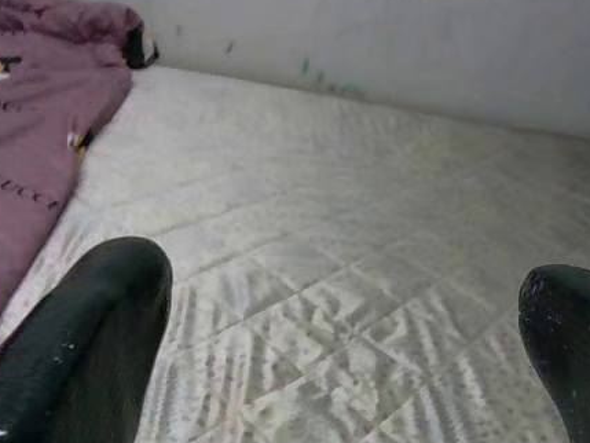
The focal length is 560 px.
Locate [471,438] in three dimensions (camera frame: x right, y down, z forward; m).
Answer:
(0.168, 0.208, 0.520)

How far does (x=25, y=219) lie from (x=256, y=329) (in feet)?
0.993

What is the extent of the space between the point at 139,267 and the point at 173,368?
471 millimetres

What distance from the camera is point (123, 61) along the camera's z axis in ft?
3.716

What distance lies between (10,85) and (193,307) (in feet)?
1.892

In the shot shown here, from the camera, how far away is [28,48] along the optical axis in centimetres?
106.4

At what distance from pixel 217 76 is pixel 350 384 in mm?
896

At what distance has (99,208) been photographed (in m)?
0.742

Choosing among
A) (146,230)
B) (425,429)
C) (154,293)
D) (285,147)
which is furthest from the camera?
(285,147)

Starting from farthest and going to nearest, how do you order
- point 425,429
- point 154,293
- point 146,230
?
point 146,230
point 425,429
point 154,293

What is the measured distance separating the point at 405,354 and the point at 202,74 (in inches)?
34.16

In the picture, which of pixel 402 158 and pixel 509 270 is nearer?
pixel 509 270

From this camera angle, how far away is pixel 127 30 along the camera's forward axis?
1.140 m

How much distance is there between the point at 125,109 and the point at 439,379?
73.2 centimetres

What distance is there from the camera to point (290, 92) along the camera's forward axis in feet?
4.185

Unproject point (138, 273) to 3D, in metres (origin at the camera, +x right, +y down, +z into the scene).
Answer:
(-0.024, 0.008, 0.087)

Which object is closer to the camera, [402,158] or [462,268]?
[462,268]

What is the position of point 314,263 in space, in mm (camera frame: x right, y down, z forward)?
(25, 55, 721)

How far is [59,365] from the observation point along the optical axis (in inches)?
2.51

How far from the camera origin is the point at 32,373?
0.202ft

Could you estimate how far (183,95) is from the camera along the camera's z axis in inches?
44.63

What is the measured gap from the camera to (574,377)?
0.083m

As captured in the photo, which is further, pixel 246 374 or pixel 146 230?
pixel 146 230
